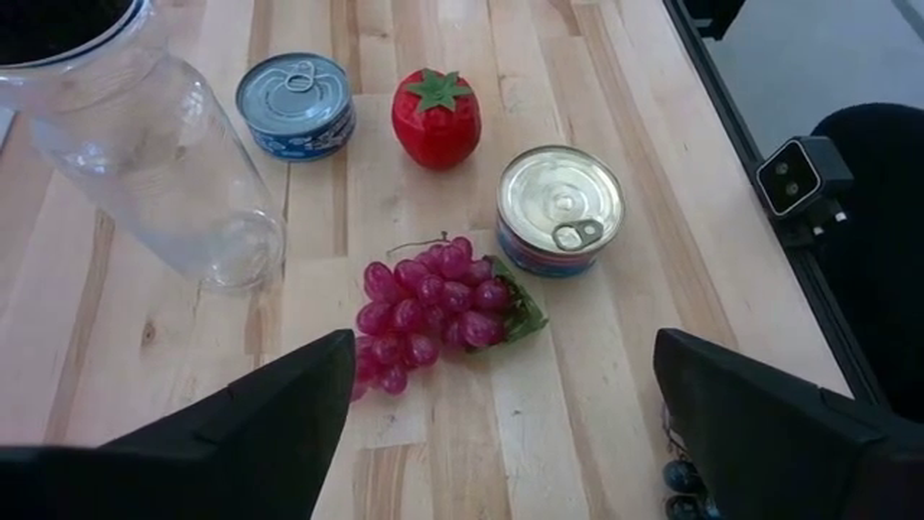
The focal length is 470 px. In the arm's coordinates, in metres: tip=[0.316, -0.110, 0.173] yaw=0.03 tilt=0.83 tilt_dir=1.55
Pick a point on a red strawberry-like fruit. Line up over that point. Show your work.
Red strawberry-like fruit: at (435, 109)
Going straight down, the gripper lands at: (468, 442)
Gap right in the picture ≈ -0.025 m
Gap up in the picture ≈ 0.205 m
Picture right, in the arm's axes = (cos(yaw), sin(yaw)) = (cos(0.03), sin(0.03)) = (1.000, 0.030)
Picture up, in the arm's axes = (-sin(yaw), cos(yaw)) = (-0.030, 1.000)
Move = gap right × picture right + gap up × picture up = -0.025 × (1.000, 0.030) + 0.205 × (-0.030, 1.000) = (-0.031, 0.204) m
Target = tip + move = (0.316, -0.110) + (-0.031, 0.204) = (0.285, 0.094) m
Length of the move = √((-0.031)² + 0.204²) = 0.206 m
Lined up before moving (within 0.02 m)? 0.206 ≥ 0.02, so no
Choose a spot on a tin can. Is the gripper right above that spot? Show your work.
Tin can: at (559, 192)
Going straight down, the gripper lands at: (468, 442)
Gap right in the picture ≈ 0.059 m
Gap up in the picture ≈ 0.151 m
Picture right, in the arm's axes = (cos(yaw), sin(yaw)) = (cos(0.03), sin(0.03)) = (1.000, 0.030)
Picture up, in the arm's axes = (-sin(yaw), cos(yaw)) = (-0.030, 1.000)
Move = gap right × picture right + gap up × picture up = 0.059 × (1.000, 0.030) + 0.151 × (-0.030, 1.000) = (0.054, 0.153) m
Target = tip + move = (0.316, -0.110) + (0.054, 0.153) = (0.370, 0.043) m
Length of the move = √(0.054² + 0.153²) = 0.162 m
Lined up (within 0.02 m)? 0.162 ≥ 0.02, so no
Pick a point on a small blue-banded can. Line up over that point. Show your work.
Small blue-banded can: at (293, 88)
Going straight down, the gripper lands at: (468, 442)
Gap right in the picture ≈ -0.135 m
Gap up in the picture ≈ 0.248 m
Picture right, in the arm's axes = (cos(yaw), sin(yaw)) = (cos(0.03), sin(0.03)) = (1.000, 0.030)
Picture up, in the arm's axes = (-sin(yaw), cos(yaw)) = (-0.030, 1.000)
Move = gap right × picture right + gap up × picture up = -0.135 × (1.000, 0.030) + 0.248 × (-0.030, 1.000) = (-0.142, 0.244) m
Target = tip + move = (0.316, -0.110) + (-0.142, 0.244) = (0.174, 0.134) m
Length of the move = √((-0.142)² + 0.244²) = 0.282 m
Lined up before moving (within 0.02 m)? 0.282 ≥ 0.02, so no
